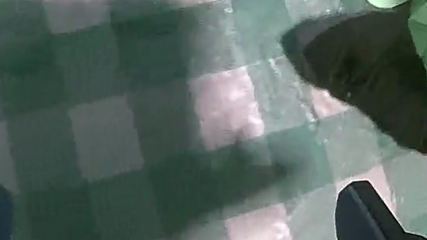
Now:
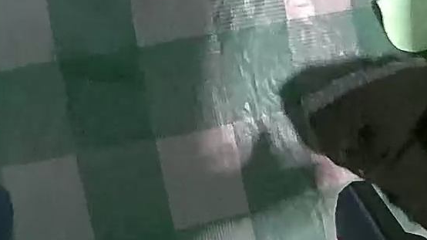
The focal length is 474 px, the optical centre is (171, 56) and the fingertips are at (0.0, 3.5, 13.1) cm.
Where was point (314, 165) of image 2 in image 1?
[312, 97]
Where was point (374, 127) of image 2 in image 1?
[352, 56]
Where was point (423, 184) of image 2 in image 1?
[400, 101]
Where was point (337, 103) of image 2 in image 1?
[327, 45]
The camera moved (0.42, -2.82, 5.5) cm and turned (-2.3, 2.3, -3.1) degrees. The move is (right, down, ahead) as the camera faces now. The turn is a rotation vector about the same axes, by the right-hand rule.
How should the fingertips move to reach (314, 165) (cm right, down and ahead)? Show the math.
Same point in image 1: (312, 97)
Lens distortion: large, but it mostly cancels out here
With the camera's turn undone = (312, 97) rotated by (2.3, -2.3, 3.1) degrees = (289, 84)
Disparity in y = 84 − 165 = -81 px
Pixels from centre = 84 − 56 = 28 px
Depth = (focal length × move down − pixels from centre × move ahead) / disparity = (474 × (-2.82) − 28 × 5.5) / (-81) = (-1336.68 − 154) / (-81) = -1490.68 / (-81) = 18.4 cm
Right of the camera ≈ 5.8 cm
Down from the camera ≈ 4.5 cm
Offset = (right, down, depth) − fingertips = (5.8, 4.5, 18.4) − (0.0, 3.5, 13.1) = (5.8, 1.0, 5.3) cm
Between the fingers? no
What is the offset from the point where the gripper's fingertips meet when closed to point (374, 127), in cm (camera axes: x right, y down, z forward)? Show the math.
Same point in image 1: (352, 56)
Lens distortion: large, but it mostly cancels out here
With the camera's turn undone = (352, 56) rotated by (2.3, -2.3, 3.1) degrees = (331, 46)
Disparity in y = 46 − 127 = -81 px
Pixels from centre = 46 − 56 = -10 px
Depth = (focal length × move down − pixels from centre × move ahead) / disparity = (474 × (-2.82) − (-10) × 5.5) / (-81) = (-1336.68 − (-55)) / (-81) = -1281.68 / (-81) = 15.8 cm
Right of the camera ≈ 7.3 cm
Down from the camera ≈ 2.5 cm
Offset = (right, down, depth) − fingertips = (7.3, 2.5, 15.8) − (0.0, 3.5, 13.1) = (7.3, -1.0, 2.7) cm
Between the fingers? no
